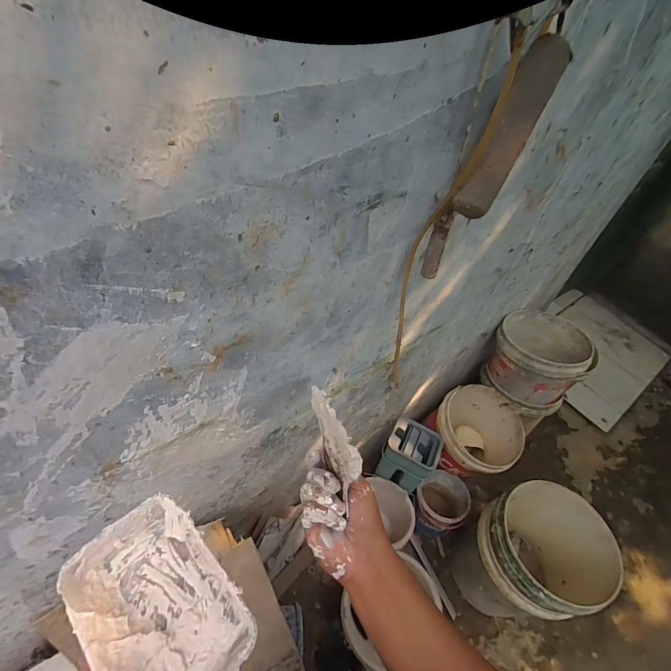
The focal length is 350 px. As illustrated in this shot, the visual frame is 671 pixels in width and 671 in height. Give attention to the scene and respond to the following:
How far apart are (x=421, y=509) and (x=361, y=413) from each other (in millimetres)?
507

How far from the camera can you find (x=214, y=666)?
31.5 centimetres

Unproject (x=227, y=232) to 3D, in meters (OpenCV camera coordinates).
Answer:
(-0.119, -0.114, 0.390)

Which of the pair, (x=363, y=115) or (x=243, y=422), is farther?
(x=243, y=422)

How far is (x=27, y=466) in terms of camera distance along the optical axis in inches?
17.07

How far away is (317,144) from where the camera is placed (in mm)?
389

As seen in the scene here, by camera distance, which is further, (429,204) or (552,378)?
(552,378)

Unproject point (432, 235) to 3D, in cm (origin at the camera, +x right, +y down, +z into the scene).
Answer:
(17.2, -17.7, 62.3)

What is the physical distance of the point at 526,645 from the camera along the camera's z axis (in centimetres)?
124.0

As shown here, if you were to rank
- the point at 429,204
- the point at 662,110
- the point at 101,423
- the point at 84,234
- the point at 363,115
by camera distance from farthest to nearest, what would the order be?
1. the point at 662,110
2. the point at 429,204
3. the point at 101,423
4. the point at 363,115
5. the point at 84,234

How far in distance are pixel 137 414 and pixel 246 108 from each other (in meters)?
0.41

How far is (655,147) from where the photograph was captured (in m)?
1.24

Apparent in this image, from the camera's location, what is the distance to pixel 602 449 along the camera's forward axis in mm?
1853

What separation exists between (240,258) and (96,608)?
373mm

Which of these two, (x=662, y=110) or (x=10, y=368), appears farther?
(x=662, y=110)

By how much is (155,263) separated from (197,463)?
1.509 feet

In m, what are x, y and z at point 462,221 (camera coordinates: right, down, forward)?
(0.260, -0.235, 0.722)

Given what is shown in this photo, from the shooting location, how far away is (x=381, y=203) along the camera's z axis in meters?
0.52

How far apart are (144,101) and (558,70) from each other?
520 millimetres

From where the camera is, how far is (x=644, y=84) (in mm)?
839

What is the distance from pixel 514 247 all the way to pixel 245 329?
833 millimetres

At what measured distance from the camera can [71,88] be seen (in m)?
0.24

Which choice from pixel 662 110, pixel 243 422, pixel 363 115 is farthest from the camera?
pixel 662 110
